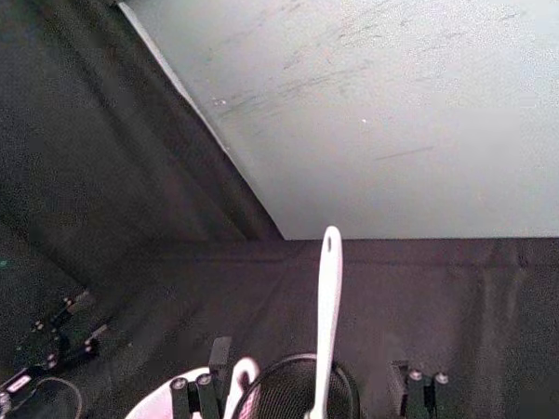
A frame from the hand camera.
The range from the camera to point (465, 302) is 13 in.
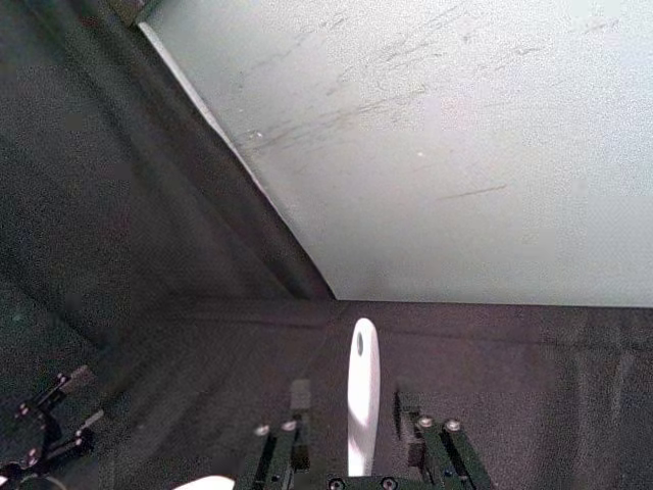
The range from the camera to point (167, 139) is 34 in.
